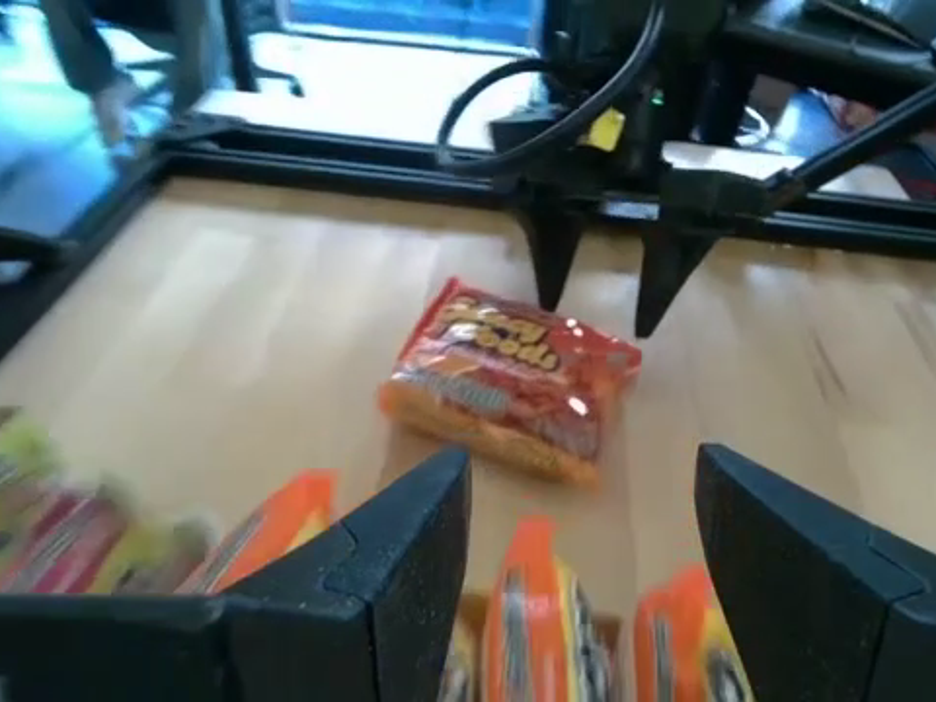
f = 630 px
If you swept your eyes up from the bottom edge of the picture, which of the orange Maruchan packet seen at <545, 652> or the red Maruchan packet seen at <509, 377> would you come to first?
the orange Maruchan packet

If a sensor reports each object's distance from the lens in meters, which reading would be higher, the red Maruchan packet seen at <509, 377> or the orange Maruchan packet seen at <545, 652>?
the red Maruchan packet

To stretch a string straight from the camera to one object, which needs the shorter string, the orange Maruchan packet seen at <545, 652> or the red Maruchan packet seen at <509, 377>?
the orange Maruchan packet

